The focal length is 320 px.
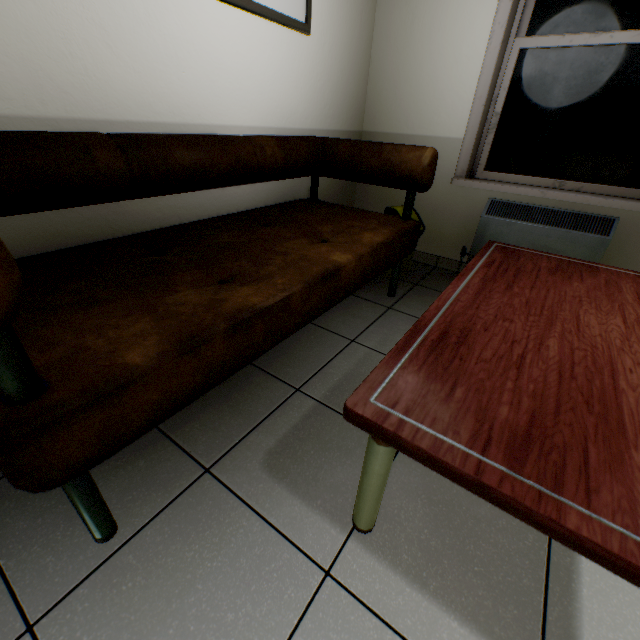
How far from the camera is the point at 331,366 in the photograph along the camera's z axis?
1.62 m

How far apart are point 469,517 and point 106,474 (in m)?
1.20

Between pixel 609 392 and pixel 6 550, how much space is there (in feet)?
5.32

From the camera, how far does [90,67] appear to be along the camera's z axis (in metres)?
1.18

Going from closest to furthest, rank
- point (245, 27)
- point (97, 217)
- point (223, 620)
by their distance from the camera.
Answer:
point (223, 620)
point (97, 217)
point (245, 27)

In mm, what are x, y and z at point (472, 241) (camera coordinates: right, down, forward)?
(1255, -646, 2633)

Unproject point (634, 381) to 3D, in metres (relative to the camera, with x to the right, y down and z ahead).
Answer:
(0.80, 0.16, 0.81)

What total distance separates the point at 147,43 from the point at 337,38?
142 centimetres

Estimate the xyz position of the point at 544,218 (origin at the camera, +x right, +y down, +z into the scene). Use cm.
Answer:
(157, -71, 224)

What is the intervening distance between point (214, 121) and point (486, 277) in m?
1.53

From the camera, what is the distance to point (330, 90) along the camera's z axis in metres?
2.28

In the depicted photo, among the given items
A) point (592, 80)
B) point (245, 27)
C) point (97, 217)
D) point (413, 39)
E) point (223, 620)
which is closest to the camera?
point (223, 620)

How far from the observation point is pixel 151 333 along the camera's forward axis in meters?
0.83

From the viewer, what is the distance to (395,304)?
222 centimetres

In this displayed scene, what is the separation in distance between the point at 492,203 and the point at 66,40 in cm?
254

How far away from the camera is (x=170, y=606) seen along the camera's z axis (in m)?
0.79

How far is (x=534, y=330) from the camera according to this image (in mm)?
999

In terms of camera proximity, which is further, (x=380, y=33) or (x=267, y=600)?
(x=380, y=33)

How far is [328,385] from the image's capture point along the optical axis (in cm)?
150

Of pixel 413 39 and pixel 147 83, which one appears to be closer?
pixel 147 83

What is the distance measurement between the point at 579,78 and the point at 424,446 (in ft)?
8.78

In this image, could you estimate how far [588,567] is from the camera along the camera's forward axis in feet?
3.02

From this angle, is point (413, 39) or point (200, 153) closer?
point (200, 153)
